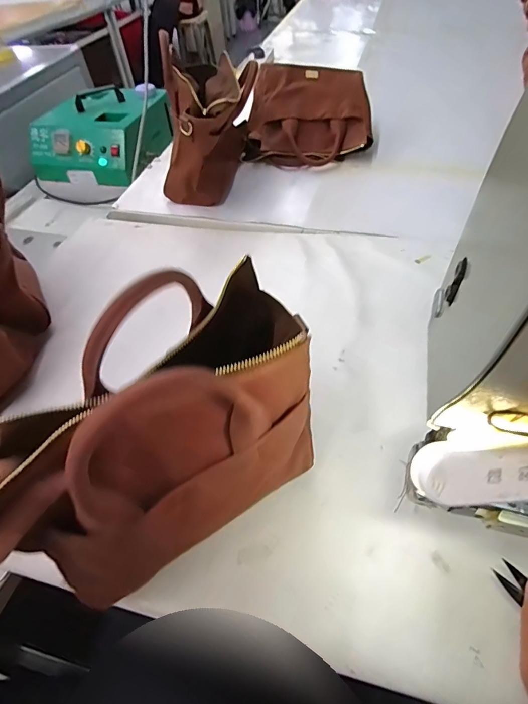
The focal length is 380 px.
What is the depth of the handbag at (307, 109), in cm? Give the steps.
Opposite edges: (247, 121), (371, 120)
Real size ≈ 28.3 cm
Size in pixels = √((371 - 247)² + (121 - 120)²) = 124 px
Depth = focal length · real size / size in pixels = 380 · 28.3 / 124 = 86.7 cm
